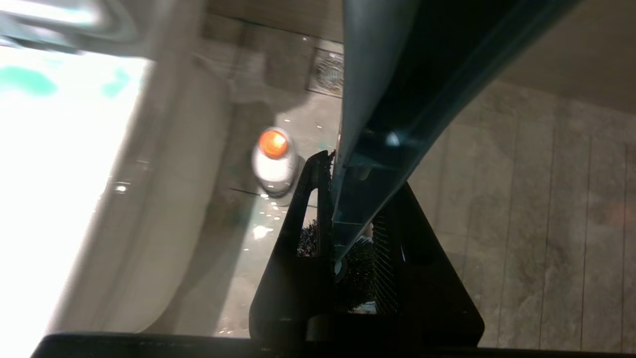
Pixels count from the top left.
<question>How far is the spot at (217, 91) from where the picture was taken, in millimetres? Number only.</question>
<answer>576</answer>
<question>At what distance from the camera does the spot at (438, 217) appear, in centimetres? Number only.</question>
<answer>64.2</answer>
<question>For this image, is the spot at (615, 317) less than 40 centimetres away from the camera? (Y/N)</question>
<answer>N</answer>
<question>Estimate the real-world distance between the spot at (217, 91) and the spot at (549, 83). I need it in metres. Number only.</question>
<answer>0.692</answer>
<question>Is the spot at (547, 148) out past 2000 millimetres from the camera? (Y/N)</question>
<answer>N</answer>
